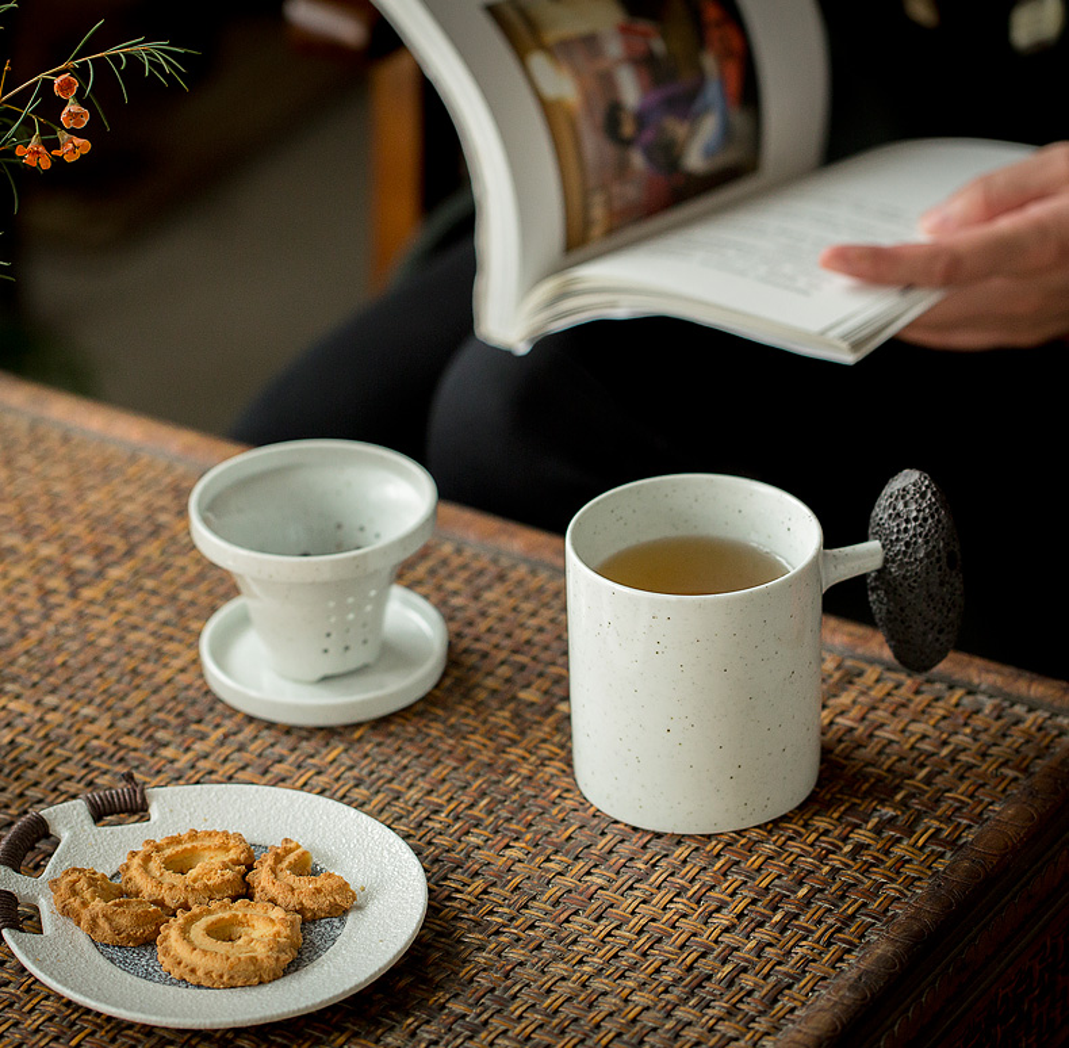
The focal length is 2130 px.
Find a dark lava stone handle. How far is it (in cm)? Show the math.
Location: (916, 570)
Opposite edges: (911, 470), (922, 670)
Span in pixels = sqrt((922 - 911)**2 + (670 - 470)**2) = 200 px
True span ~ 6.9 cm
Depth = focal length * true span / span in pixels = 2130 * 6.9 / 200 = 73.5 cm
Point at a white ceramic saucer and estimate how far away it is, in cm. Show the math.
Location: (328, 693)
Opposite edges: (206, 677), (444, 661)
Span in pixels = sqrt((444 - 206)**2 + (677 - 661)**2) = 239 px
True span ~ 9.0 cm
Depth = focal length * true span / span in pixels = 2130 * 9.0 / 239 = 80.2 cm
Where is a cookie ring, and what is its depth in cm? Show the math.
Location: (229, 943)
Opposite edges: (156, 951), (301, 936)
Span in pixels = sqrt((301 - 156)**2 + (951 - 936)**2) = 146 px
True span ~ 4.5 cm
Depth = focal length * true span / span in pixels = 2130 * 4.5 / 146 = 65.7 cm
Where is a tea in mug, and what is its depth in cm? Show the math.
Location: (692, 565)
Opposite edges: (597, 568), (786, 565)
Span in pixels = sqrt((786 - 597)**2 + (568 - 565)**2) = 189 px
True span ~ 6.5 cm
Depth = focal length * true span / span in pixels = 2130 * 6.5 / 189 = 73.3 cm
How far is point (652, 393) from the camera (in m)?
1.05
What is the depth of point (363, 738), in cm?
77.7
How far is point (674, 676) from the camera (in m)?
0.70
